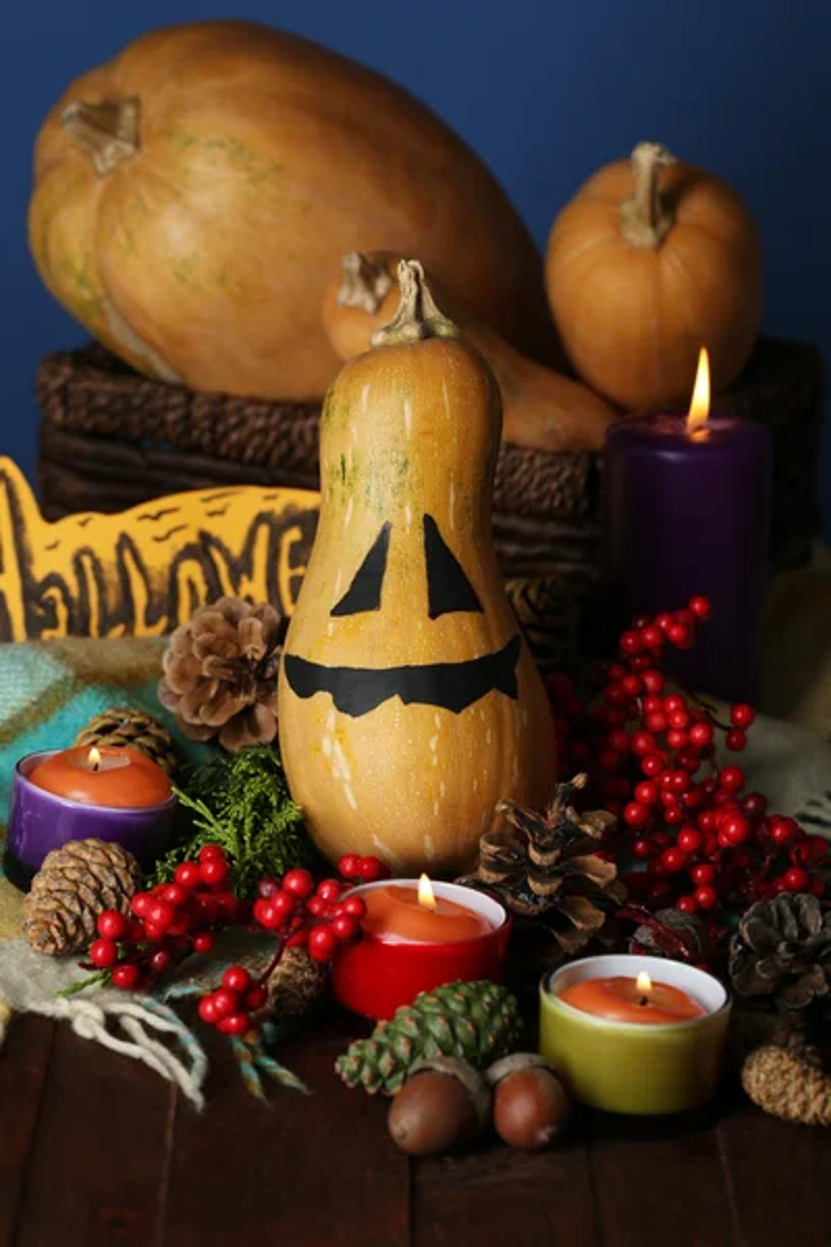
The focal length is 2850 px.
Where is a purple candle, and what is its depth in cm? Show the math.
Location: (690, 535)
Edges: (669, 414), (724, 697)
Span in pixels = sqrt((724 - 669)^2 + (697 - 414)^2) = 288 px
Real span: about 11.6 cm
Depth = focal length * real span / span in pixels = 2850 * 11.6 / 288 = 114.8 cm
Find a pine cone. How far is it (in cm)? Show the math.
Location: (435, 1036)
Edges: (337, 1071), (516, 1004)
Span in pixels = sqrt((516 - 337)^2 + (1071 - 1004)^2) = 191 px
Real span: about 5.8 cm
Depth = focal length * real span / span in pixels = 2850 * 5.8 / 191 = 86.5 cm
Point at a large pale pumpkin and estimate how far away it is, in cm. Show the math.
Location: (410, 614)
Edges: (406, 871), (410, 264)
Span in pixels = sqrt((410 - 406)^2 + (871 - 264)^2) = 607 px
Real span: about 20.6 cm
Depth = focal length * real span / span in pixels = 2850 * 20.6 / 607 = 96.7 cm
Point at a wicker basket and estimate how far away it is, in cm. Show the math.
Location: (281, 447)
Edges: (44, 441), (811, 491)
Span in pixels = sqrt((811 - 44)^2 + (491 - 441)^2) = 769 px
Real span: about 35.0 cm
Depth = focal length * real span / span in pixels = 2850 * 35.0 / 769 = 129.7 cm
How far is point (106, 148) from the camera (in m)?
1.322
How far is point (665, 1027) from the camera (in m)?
0.843
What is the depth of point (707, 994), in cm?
87.3
